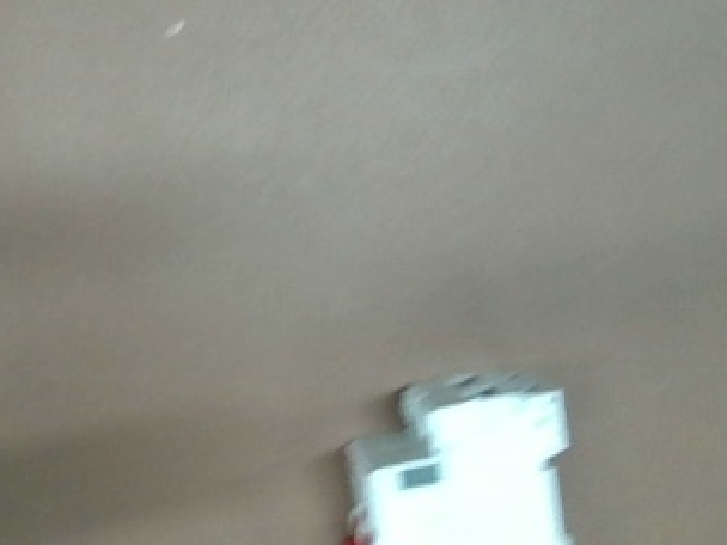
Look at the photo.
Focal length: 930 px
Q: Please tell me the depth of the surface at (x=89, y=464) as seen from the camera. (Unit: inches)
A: That's 12.5 inches.
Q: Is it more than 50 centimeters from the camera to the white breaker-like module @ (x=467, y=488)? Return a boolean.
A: False
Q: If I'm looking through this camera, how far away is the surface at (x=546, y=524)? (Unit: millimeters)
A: About 321 millimeters from the camera.
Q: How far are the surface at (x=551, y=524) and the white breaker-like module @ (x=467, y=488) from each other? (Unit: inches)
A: Approximately 1.2 inches.
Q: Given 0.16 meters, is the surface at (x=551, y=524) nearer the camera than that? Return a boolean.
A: False
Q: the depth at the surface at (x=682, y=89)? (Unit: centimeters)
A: That's 34.5 centimeters.
